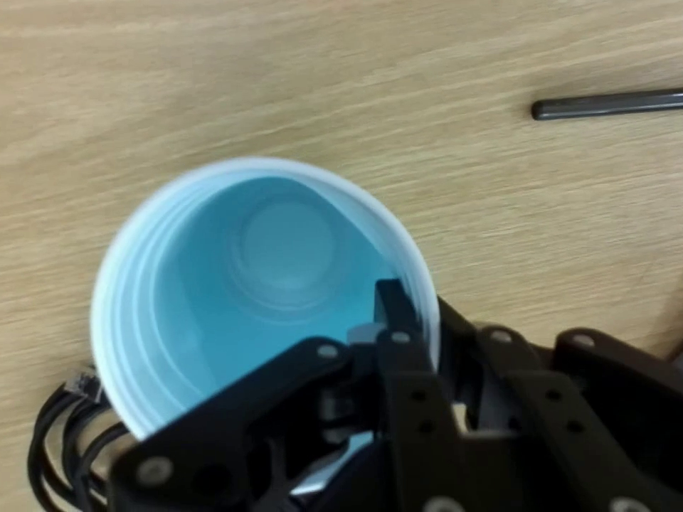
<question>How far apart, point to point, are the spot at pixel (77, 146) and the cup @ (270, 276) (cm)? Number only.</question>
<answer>10.7</answer>
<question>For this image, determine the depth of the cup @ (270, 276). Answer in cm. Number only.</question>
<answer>23.9</answer>
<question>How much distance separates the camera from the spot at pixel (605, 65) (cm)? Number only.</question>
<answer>25.2</answer>
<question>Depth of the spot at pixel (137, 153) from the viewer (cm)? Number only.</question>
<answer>23.8</answer>
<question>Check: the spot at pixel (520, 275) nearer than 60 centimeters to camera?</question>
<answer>Yes.</answer>
